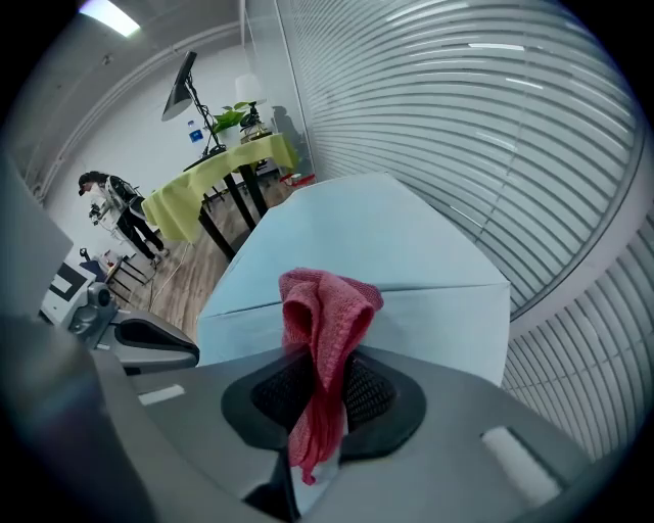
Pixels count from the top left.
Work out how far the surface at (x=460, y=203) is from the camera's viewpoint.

24.3 cm.

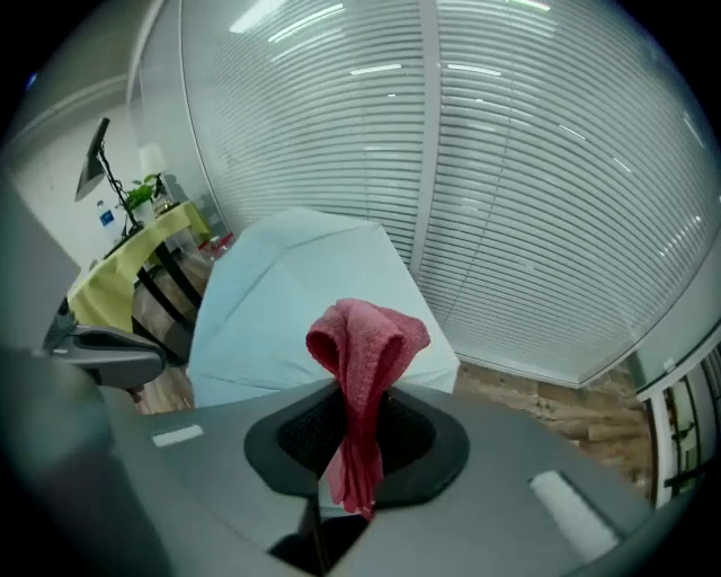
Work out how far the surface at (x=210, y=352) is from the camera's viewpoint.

27.6 cm.

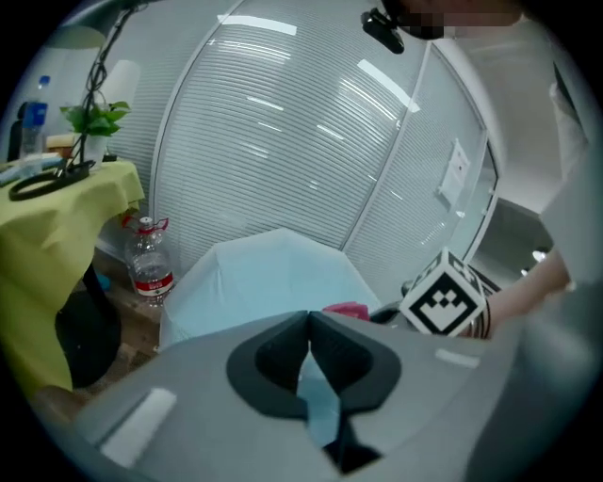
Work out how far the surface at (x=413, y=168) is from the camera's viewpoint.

72.6 cm.

